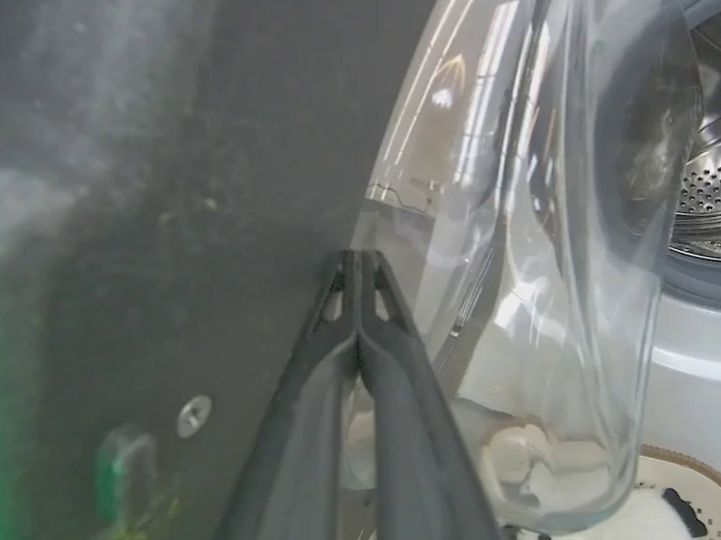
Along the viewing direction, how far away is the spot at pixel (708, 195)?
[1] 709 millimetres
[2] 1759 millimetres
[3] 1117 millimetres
[1]
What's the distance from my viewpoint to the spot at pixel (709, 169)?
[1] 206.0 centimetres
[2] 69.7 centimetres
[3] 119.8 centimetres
[2]
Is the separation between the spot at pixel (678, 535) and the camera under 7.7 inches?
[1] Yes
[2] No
[2]
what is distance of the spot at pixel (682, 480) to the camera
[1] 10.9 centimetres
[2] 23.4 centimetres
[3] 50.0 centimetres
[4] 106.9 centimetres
[3]
